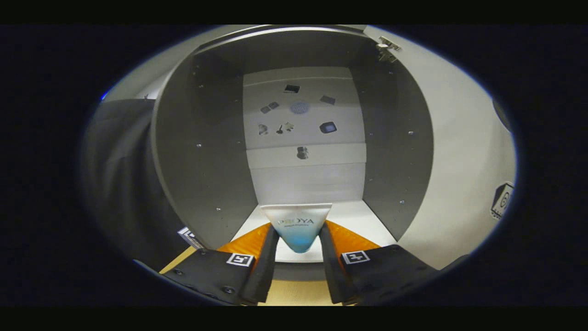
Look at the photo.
So how far away from us is the white cabinet floor at (363, 220) in this picture, in cm? Format: JSON
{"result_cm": 35.5}
I'd like the distance from the camera to the back wall at (303, 174). Answer in cm. Format: JSON
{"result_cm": 47.1}
What's the distance to the open grey cabinet at (206, 151) from the camera position, in cm? Format: JSON
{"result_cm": 25.9}
Report the point-to-point distance between the open grey cabinet at (206, 151) and the back wall at (303, 174). Answer in cm. Format: JSON
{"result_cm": 29.6}
please estimate depth for the point at (249, 263)
Answer in cm. Format: JSON
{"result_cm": 6.9}
